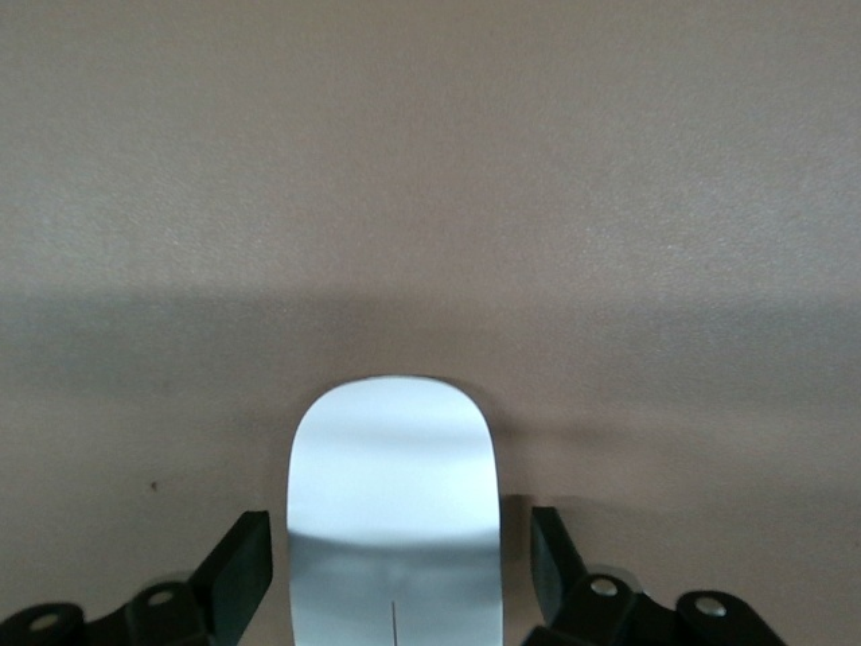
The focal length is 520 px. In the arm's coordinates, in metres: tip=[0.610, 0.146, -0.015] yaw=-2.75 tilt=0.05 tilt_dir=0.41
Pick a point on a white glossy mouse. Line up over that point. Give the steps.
White glossy mouse: pixel (393, 499)
Spot straight below the gripper: (402, 526)
Error right in the image: about 0.001 m
Error up in the image: about 0.018 m
Image right, in the arm's axes = (cos(yaw), sin(yaw)) = (cos(-2.75), sin(-2.75)) = (-0.924, -0.382)
Image up, in the arm's axes = (-sin(yaw), cos(yaw)) = (0.382, -0.924)
Move = error right * image right + error up * image up = 0.001 * (-0.924, -0.382) + 0.018 * (0.382, -0.924) = (0.006, -0.017) m
Goal = tip + move = (0.610, 0.146) + (0.006, -0.017) = (0.616, 0.129) m
Distance to move = sqrt(0.006^2 + (-0.017)^2) = 0.018 m
Lined up before moving (within 0.02 m)? 0.018 < 0.02, so yes
